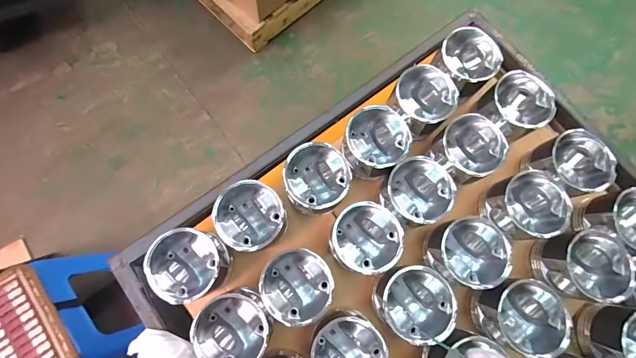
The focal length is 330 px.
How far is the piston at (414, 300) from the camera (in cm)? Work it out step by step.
Edge pixels: (373, 306), (457, 306)
Actual size ≈ 11.6 cm
Apparent size = 457 − 373 = 84 px
Depth = focal length × actual size / apparent size = 330 × 11.6 / 84 = 45.6 cm
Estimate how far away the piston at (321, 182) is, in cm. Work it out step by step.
Edge pixels: (317, 142), (317, 214)
Actual size ≈ 10.9 cm
Apparent size = 214 − 142 = 72 px
Depth = focal length × actual size / apparent size = 330 × 10.9 / 72 = 50.0 cm
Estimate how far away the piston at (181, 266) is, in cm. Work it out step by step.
Edge pixels: (154, 292), (212, 234)
Actual size ≈ 11.5 cm
Apparent size = √((212 − 154)² + (292 − 234)²) = 82 px
Depth = focal length × actual size / apparent size = 330 × 11.5 / 82 = 46.3 cm
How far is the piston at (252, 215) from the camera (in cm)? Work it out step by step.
Edge pixels: (211, 215), (286, 215)
Actual size ≈ 10.9 cm
Apparent size = 286 − 211 = 75 px
Depth = focal length × actual size / apparent size = 330 × 10.9 / 75 = 48.0 cm
